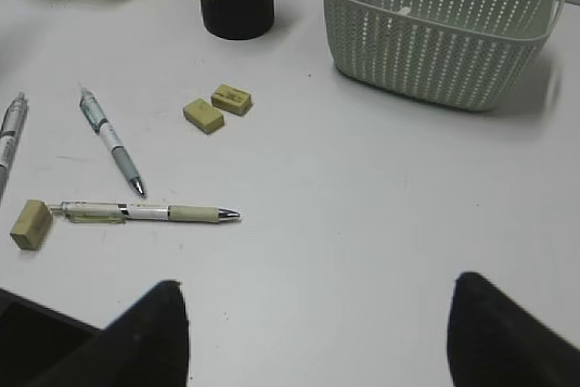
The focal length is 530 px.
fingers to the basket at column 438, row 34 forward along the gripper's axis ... 364 mm
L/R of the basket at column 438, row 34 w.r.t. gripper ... right
